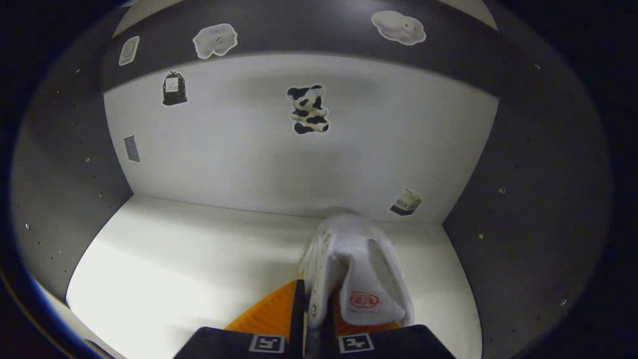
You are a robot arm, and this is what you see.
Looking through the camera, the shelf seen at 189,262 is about 16.4 cm away.
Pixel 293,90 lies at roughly 15.9 cm from the camera.
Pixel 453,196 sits 21.8 cm from the camera.
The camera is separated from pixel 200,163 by 20.3 cm.
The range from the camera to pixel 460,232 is 20.0 cm.
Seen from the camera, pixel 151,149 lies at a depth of 18.9 cm.
